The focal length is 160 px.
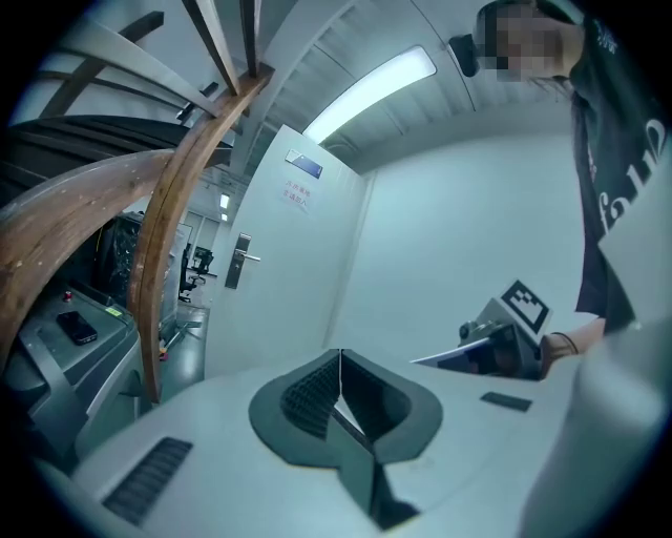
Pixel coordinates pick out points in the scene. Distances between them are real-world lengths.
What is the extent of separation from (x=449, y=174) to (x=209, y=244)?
19.692 feet

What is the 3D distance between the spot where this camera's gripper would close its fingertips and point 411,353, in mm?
915

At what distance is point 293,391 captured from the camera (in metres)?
0.060

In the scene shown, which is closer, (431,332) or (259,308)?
(431,332)

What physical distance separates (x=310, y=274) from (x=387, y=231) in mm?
656

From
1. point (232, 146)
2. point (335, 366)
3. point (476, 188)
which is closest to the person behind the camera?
point (335, 366)

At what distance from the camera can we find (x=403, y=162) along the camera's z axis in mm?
1134

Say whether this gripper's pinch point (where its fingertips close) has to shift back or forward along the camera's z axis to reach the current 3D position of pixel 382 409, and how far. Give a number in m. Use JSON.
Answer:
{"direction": "back", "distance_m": 0.046}

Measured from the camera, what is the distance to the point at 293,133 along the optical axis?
0.950 m

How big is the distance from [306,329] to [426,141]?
183.4 centimetres

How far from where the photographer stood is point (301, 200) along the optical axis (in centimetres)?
106.2

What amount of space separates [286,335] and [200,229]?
5265mm

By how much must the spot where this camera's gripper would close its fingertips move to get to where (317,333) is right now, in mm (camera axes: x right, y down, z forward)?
(-177, 470, 1135)

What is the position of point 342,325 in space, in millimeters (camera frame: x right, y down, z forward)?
(36, 438, 1217)

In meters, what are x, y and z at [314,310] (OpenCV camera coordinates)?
(-0.186, 0.317, 1.209)

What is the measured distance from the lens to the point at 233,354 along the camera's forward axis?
2.896 ft

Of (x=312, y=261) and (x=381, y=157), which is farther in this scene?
(x=381, y=157)

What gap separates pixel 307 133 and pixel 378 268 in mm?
1370

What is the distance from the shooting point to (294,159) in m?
0.987

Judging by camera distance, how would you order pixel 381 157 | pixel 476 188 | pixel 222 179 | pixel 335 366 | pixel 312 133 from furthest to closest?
pixel 222 179
pixel 381 157
pixel 312 133
pixel 476 188
pixel 335 366

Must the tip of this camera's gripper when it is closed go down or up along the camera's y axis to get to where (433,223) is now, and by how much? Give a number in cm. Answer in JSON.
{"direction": "up", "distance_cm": 34.5}

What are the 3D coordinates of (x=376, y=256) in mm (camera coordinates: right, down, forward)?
(281, -97, 1145)

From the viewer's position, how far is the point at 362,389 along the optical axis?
0.258ft

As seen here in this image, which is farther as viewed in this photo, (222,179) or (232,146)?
(222,179)

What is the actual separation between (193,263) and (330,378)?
19.736ft

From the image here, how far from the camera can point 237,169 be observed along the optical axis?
213.8 cm

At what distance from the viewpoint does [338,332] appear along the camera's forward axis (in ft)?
4.021
